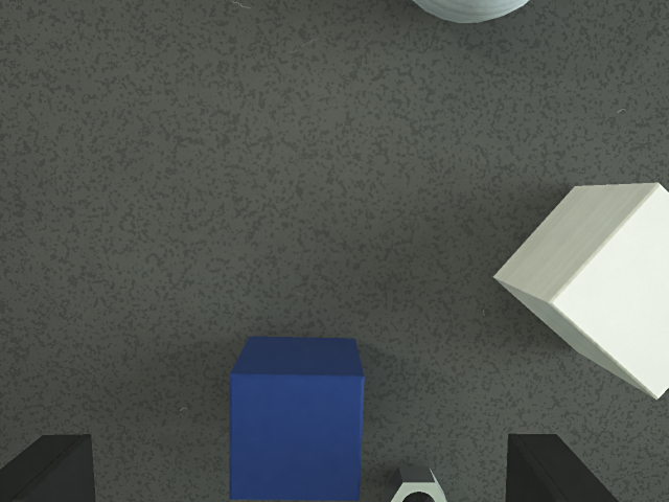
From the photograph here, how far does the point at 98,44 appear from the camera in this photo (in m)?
0.13

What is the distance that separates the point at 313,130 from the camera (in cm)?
13.2

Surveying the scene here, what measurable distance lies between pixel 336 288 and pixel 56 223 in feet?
0.27

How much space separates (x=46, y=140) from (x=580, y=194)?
0.15 meters

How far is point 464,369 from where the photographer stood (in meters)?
0.14

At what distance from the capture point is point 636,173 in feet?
0.44

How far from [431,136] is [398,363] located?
6.7 centimetres

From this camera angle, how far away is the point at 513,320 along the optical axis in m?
0.14

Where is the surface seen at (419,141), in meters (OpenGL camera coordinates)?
(0.024, 0.031, -0.133)

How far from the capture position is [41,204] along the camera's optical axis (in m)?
0.13

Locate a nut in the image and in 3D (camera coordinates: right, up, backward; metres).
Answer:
(413, 482), at (0.023, -0.066, -0.135)

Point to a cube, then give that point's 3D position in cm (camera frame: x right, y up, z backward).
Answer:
[296, 419], at (-0.9, -3.9, -10.9)

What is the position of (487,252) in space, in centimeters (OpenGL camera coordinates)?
(4.5, 0.0, -13.7)

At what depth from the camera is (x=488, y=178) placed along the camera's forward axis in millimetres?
134

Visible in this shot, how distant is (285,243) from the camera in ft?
0.44

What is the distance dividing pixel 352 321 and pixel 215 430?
0.172 ft
